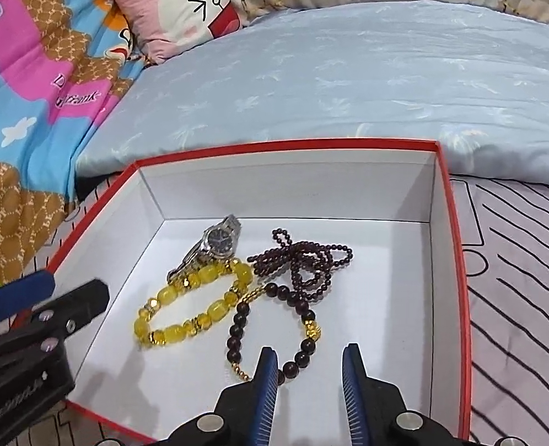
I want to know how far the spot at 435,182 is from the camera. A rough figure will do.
Around 193 mm.
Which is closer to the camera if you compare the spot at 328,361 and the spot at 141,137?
The spot at 328,361.
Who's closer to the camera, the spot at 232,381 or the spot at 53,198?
The spot at 232,381.
